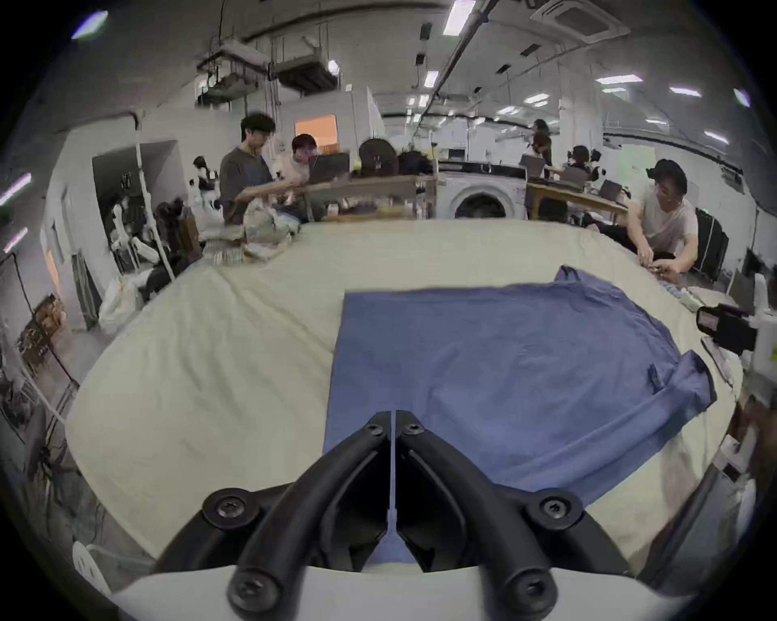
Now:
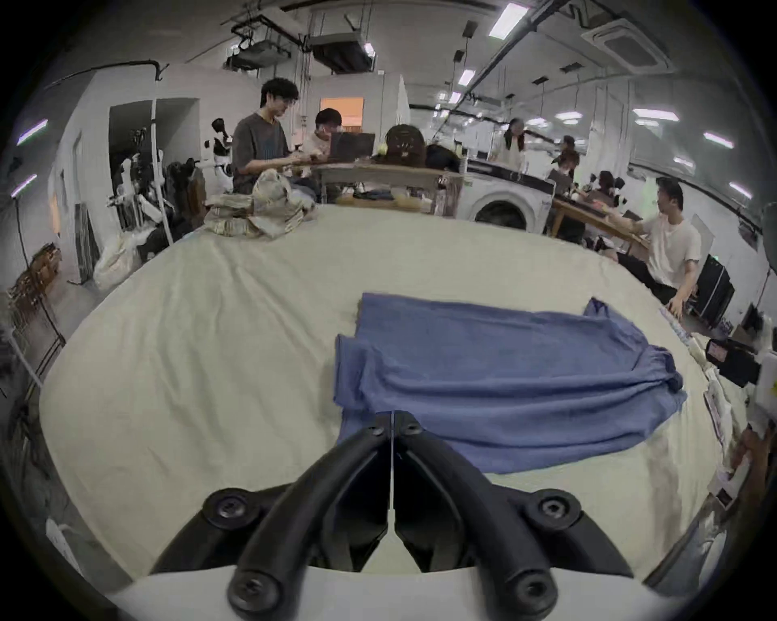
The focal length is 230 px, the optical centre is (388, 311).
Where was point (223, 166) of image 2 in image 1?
[211, 202]
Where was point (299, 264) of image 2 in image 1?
[292, 278]
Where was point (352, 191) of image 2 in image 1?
[337, 207]
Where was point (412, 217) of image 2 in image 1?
[394, 223]
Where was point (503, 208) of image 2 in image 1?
[482, 200]
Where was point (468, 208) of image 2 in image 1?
[446, 206]
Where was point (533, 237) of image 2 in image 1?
[512, 223]
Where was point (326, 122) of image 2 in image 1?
[302, 147]
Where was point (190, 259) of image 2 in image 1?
[196, 288]
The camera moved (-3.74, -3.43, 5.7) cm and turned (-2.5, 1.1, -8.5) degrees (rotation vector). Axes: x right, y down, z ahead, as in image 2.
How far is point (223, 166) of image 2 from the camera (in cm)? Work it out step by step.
Match in image 1: (211, 202)
Lens distortion: too large to triangulate
Estimated depth ≈ 229.6 cm
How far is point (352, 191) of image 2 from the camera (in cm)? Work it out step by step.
Match in image 1: (337, 207)
Lens distortion: too large to triangulate
Estimated depth ≈ 185.8 cm
